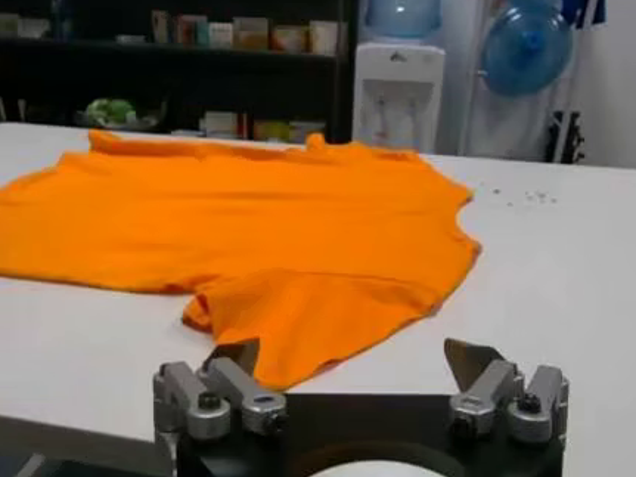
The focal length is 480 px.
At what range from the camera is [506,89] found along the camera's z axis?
1601 millimetres

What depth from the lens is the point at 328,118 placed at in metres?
2.081

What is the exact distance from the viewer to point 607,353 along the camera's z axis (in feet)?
1.080

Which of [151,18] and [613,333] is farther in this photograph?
[151,18]

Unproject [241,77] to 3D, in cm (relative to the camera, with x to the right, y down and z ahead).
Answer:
(-33.2, -69.7, 209.4)

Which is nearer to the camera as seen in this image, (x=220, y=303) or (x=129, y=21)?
(x=220, y=303)

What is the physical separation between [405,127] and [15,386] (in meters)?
1.574

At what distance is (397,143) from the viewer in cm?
174.2

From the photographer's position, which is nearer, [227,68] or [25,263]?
[25,263]

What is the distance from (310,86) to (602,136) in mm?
1208

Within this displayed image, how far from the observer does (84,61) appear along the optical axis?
7.229ft

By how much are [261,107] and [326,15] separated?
0.469 metres

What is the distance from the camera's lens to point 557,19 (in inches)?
59.71

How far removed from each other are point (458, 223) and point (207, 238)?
265mm

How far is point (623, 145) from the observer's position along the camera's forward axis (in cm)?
189.6

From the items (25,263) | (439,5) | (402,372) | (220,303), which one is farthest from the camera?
(439,5)

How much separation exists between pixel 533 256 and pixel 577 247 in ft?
0.196

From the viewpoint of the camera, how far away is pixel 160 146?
2.370ft

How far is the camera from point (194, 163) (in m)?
0.697

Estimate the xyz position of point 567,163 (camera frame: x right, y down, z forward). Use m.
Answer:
(0.981, -0.296, 1.865)

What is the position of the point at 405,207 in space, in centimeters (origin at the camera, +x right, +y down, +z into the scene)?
(10.1, -3.6, 55.6)

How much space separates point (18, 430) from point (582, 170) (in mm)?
740

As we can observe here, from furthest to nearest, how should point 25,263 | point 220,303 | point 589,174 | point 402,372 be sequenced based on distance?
point 589,174
point 25,263
point 220,303
point 402,372
